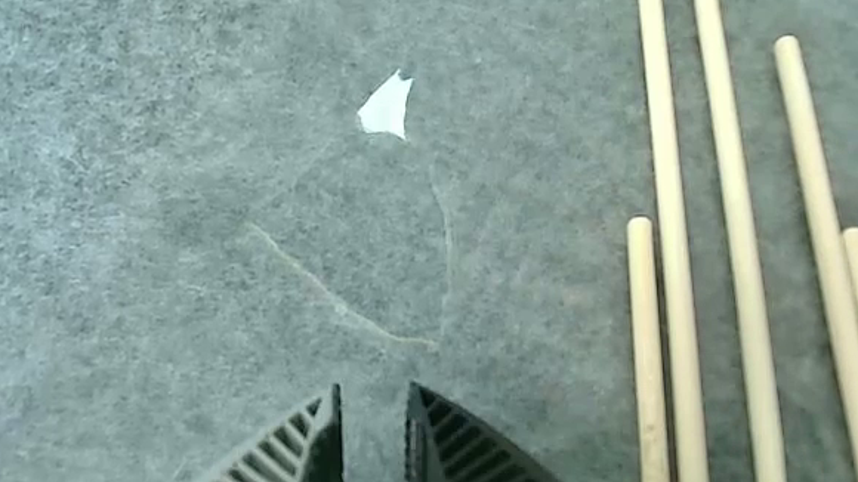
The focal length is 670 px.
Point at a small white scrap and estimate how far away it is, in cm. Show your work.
Position in the image: (383, 111)
Edge pixels: (367, 99), (405, 105)
Apparent size = √((405 − 367)² + (105 − 99)²) = 38 px
Actual size ≈ 1.0 cm
Distance = focal length × actual size ÷ apparent size = 670 × 1.0 ÷ 38 = 17.6 cm
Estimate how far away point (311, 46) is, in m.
0.19
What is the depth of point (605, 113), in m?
0.18
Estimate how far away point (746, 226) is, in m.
0.16
